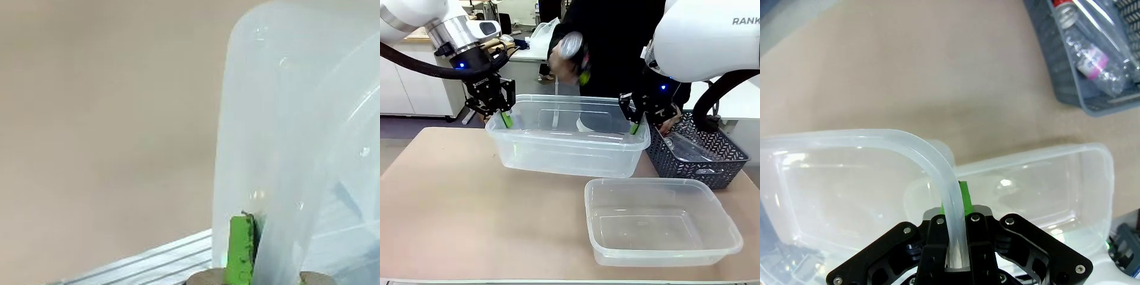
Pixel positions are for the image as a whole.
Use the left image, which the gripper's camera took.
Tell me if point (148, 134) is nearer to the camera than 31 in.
Yes.

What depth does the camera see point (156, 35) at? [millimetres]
355 mm.

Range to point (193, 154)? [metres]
0.432 m.

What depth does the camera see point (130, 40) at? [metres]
0.350 m.

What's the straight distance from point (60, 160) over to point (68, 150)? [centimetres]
1.2 cm.

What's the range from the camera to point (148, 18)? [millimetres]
344 mm.

